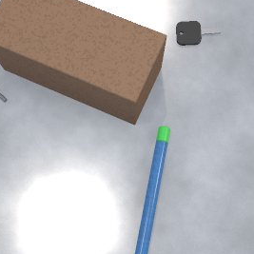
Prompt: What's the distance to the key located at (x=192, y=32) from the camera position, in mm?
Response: 369 mm

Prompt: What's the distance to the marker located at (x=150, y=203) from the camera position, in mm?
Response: 310 mm

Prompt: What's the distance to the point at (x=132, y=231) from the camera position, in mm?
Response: 314 mm

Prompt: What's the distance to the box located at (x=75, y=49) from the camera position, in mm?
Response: 303 mm

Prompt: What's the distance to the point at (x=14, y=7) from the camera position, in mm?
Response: 316 mm

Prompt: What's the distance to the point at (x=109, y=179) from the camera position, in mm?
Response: 329 mm

